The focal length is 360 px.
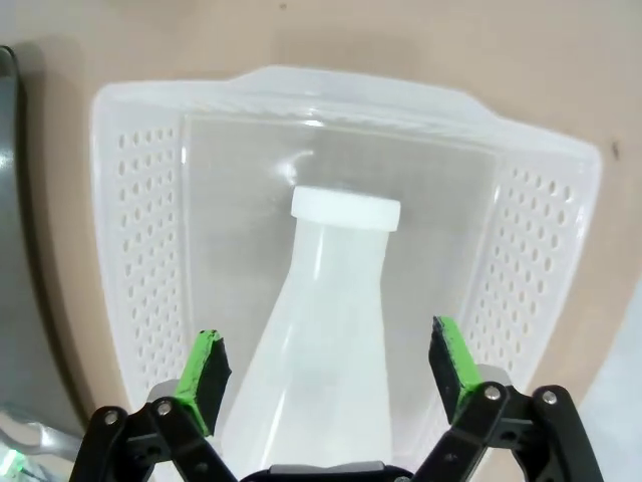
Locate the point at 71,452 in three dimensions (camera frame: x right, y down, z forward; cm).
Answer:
(-27.5, 22.3, 28.6)

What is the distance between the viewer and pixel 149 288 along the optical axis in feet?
0.586

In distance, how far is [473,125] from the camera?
0.422ft

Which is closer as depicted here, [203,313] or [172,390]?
[172,390]

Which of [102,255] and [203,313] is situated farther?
[203,313]

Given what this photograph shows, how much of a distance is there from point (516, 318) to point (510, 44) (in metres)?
0.159

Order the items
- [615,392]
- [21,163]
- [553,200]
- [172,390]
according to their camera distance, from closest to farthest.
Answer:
1. [172,390]
2. [553,200]
3. [21,163]
4. [615,392]

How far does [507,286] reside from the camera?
188mm

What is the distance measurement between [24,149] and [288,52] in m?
0.192

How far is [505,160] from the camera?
192 millimetres

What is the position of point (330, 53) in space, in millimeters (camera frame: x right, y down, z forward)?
(5, -105, 177)

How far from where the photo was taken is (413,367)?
0.817 ft

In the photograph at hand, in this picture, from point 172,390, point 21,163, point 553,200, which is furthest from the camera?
point 21,163

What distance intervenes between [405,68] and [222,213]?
0.134 m

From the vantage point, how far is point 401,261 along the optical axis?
219 mm

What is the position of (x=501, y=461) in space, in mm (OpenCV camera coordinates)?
(184, 218, 296)

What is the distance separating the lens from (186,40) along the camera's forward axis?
172 millimetres

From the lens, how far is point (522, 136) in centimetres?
12.3

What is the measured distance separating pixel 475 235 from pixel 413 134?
75 mm

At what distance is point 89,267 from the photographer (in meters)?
0.223

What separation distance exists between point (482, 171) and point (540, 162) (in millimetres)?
42

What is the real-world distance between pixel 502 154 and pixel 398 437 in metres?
0.236

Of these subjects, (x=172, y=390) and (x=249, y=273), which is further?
(x=249, y=273)
